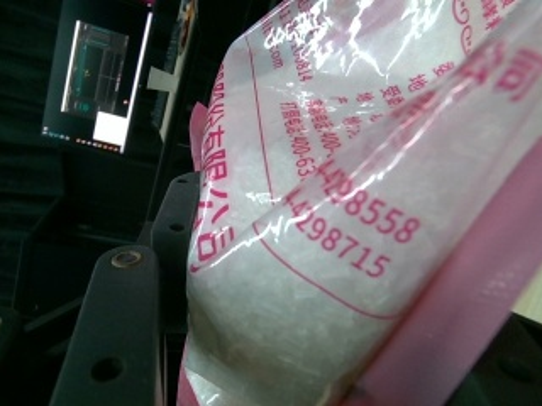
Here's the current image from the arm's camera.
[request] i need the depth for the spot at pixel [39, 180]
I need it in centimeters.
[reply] Roughly 194.6 cm.
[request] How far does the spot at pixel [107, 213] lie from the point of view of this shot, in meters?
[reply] Roughly 1.915 m.
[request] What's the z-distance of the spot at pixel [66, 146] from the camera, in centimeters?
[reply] 170.3 cm or so.
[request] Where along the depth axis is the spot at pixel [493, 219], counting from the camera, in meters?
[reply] Its depth is about 0.058 m.
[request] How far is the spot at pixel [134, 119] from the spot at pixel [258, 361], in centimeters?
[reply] About 182.9 cm.
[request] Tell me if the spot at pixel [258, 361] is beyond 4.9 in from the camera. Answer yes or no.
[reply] No
